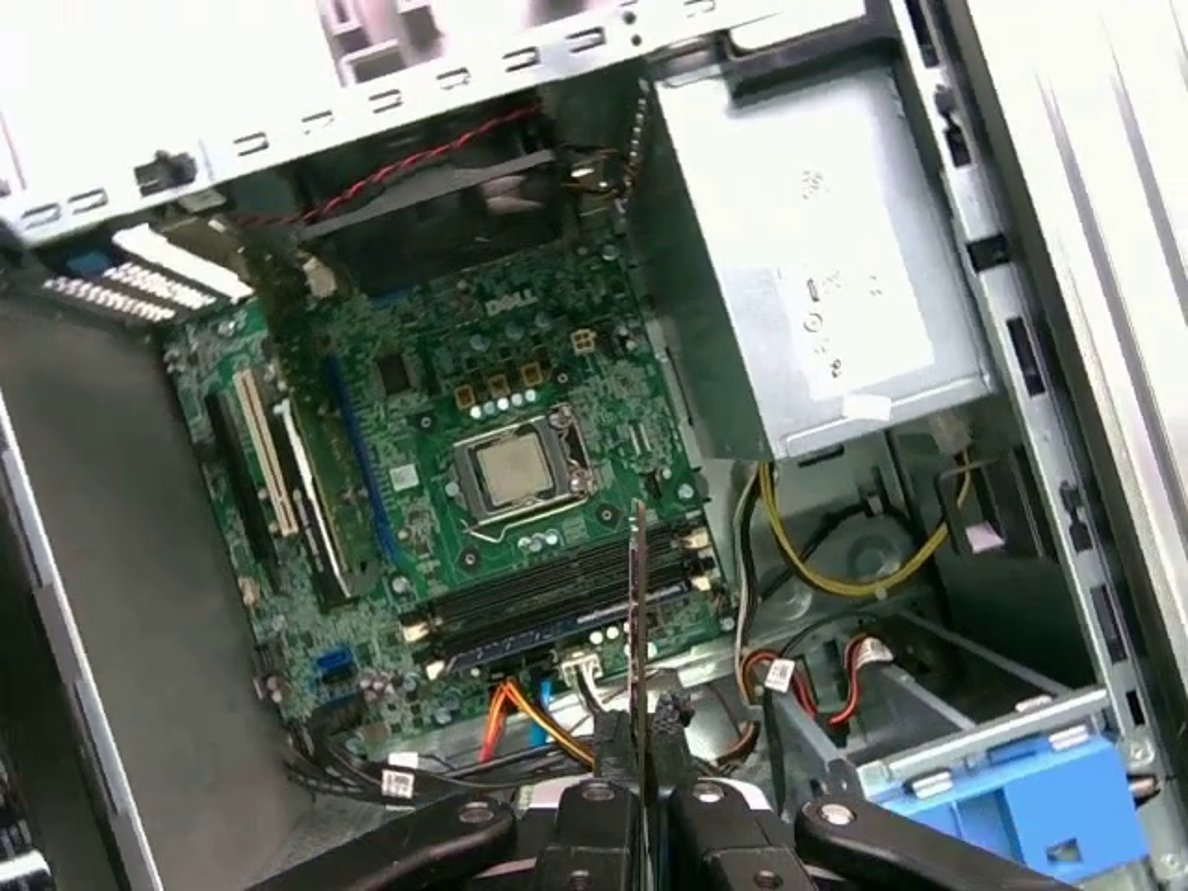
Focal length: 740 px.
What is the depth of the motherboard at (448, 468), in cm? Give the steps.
Actual span ≈ 24.3 cm
Endpoints: (223, 532), (671, 405)
Apparent span = sqrt((671 - 223)^2 + (532 - 405)^2) = 466 px
Depth = focal length * actual span / apparent span = 740 * 24.3 / 466 = 38.6 cm
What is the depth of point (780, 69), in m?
0.237
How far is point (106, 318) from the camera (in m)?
0.338
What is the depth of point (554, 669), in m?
0.369
